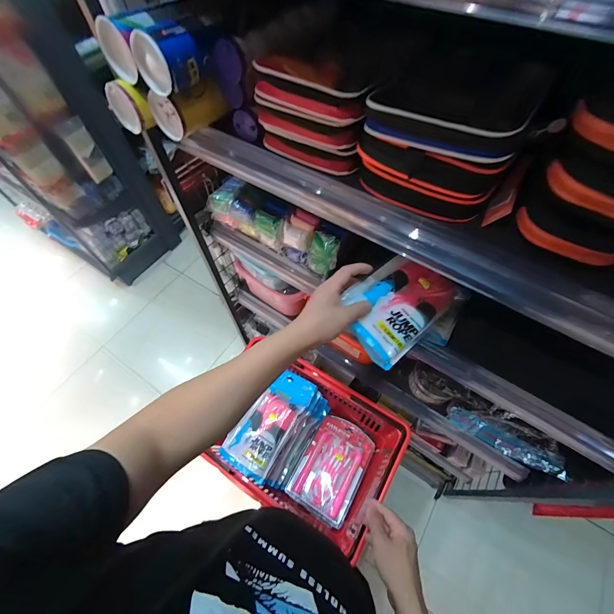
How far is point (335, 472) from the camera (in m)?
0.780
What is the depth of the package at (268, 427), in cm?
76.3
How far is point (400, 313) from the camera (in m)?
0.481
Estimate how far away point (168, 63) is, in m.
0.353
